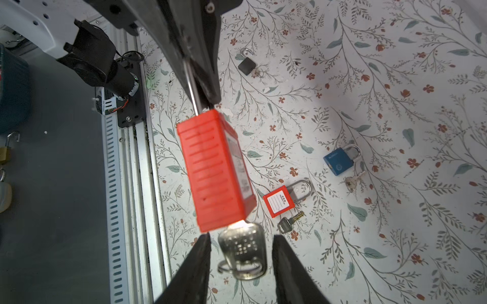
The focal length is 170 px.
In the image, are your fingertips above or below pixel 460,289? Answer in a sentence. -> In the image, the fingertips are above pixel 460,289.
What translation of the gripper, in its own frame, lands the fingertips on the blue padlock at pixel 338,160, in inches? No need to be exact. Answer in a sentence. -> It's 7 inches right, 3 inches down and 8 inches forward in the gripper's frame.
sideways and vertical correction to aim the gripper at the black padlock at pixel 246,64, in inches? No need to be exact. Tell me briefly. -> Go 1 inch right and 3 inches up.
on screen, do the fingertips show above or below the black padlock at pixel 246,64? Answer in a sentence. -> In the photo, the fingertips are below the black padlock at pixel 246,64.
